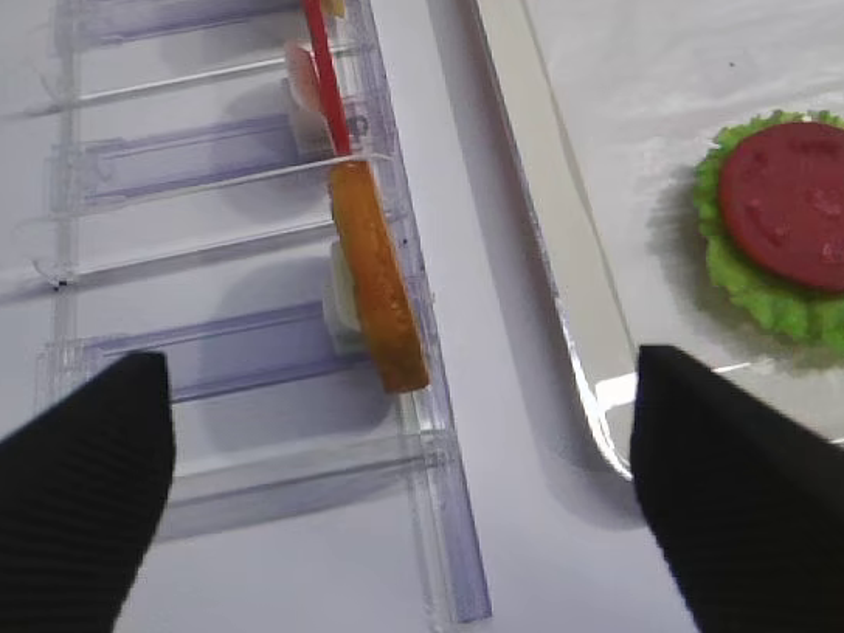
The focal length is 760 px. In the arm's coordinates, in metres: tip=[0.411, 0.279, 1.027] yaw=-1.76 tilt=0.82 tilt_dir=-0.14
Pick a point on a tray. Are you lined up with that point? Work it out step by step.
Tray: at (641, 34)
Going straight down, the gripper lands at: (425, 515)
Error right in the image ~ 0.124 m
Error up in the image ~ 0.245 m
Image right, in the arm's axes = (cos(yaw), sin(yaw)) = (cos(-1.76), sin(-1.76)) = (-0.188, -0.982)
Image up, in the arm's axes = (-sin(yaw), cos(yaw)) = (0.982, -0.188)
Move = error right * image right + error up * image up = 0.124 * (-0.188, -0.982) + 0.245 * (0.982, -0.188) = (0.217, -0.168) m
New position = tip + move = (0.411, 0.279) + (0.217, -0.168) = (0.628, 0.111) m
Length of the move = sqrt(0.217**2 + (-0.168)**2) = 0.274 m
Lined up (within 0.02 m)? 0.274 >= 0.02, so no
